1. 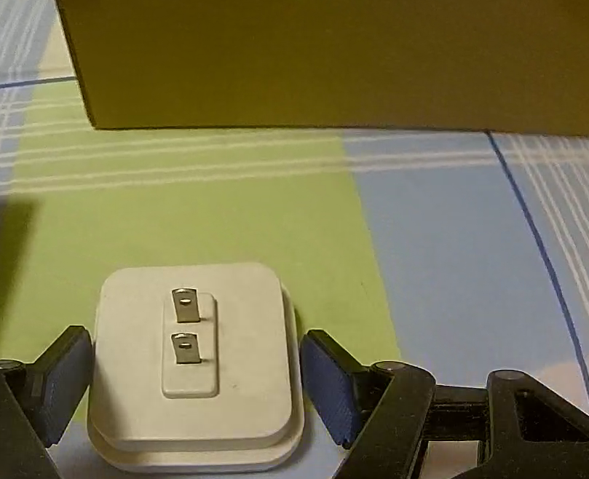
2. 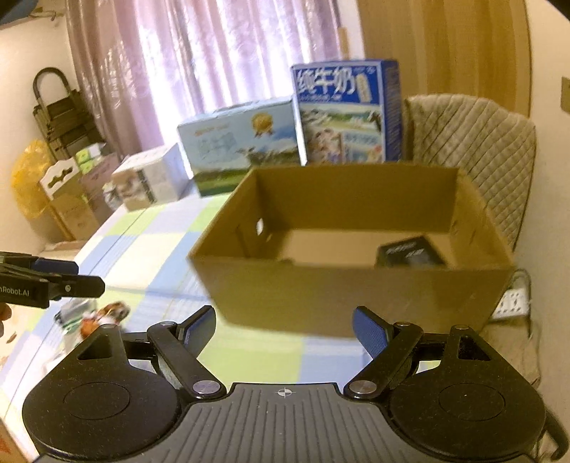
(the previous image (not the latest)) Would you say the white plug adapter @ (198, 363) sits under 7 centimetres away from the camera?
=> No
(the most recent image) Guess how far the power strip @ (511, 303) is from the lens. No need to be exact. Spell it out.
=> Twenty-six centimetres
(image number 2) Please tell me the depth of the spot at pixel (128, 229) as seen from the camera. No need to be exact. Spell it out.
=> Sixty-two centimetres
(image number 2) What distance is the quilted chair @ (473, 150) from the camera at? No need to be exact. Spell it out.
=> Fifty-one centimetres
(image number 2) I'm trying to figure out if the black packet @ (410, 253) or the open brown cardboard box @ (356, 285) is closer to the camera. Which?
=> The open brown cardboard box
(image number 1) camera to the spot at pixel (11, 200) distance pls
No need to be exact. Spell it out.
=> Twenty centimetres
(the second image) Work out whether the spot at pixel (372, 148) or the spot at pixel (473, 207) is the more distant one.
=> The spot at pixel (372, 148)
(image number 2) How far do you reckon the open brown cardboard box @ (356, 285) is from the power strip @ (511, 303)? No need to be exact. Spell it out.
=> Twenty-five centimetres
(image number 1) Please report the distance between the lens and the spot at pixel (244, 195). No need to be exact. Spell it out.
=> Twenty-two centimetres
